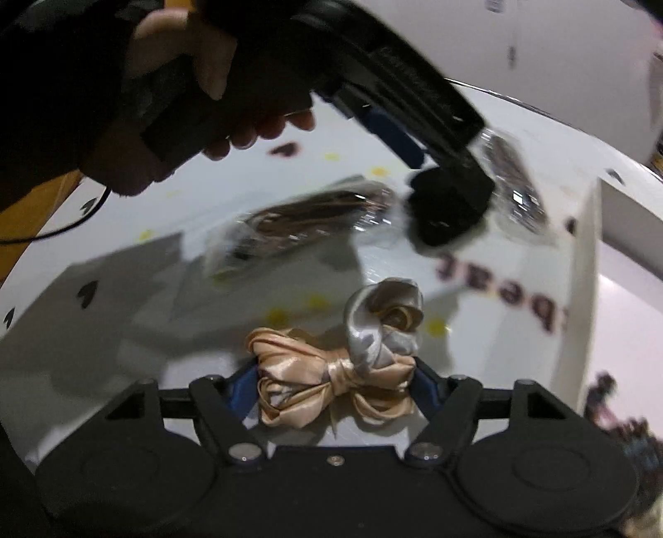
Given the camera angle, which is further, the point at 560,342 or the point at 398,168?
the point at 398,168

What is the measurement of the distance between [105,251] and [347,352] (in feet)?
0.870

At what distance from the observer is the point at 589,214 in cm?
17.7

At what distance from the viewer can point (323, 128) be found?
30.7 centimetres

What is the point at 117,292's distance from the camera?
21.1 cm

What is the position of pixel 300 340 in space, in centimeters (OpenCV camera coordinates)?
(-1.7, 2.3, 13.5)

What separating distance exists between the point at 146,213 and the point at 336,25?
10.24 inches

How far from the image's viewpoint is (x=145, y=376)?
173mm

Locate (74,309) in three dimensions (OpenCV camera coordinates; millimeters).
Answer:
(-243, 20, 206)

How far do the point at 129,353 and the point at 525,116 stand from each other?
0.517 metres

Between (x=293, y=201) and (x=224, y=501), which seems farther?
(x=293, y=201)

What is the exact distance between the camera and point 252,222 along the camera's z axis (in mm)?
212

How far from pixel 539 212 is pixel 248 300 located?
0.238 metres

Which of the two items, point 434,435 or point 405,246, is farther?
point 405,246

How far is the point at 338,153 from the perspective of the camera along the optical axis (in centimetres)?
27.7

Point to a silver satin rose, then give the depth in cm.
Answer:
[385, 319], 13.6 cm

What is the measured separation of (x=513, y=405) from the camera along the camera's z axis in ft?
0.226

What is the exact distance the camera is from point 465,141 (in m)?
0.118

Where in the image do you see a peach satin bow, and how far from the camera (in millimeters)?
[332, 387], 127 millimeters
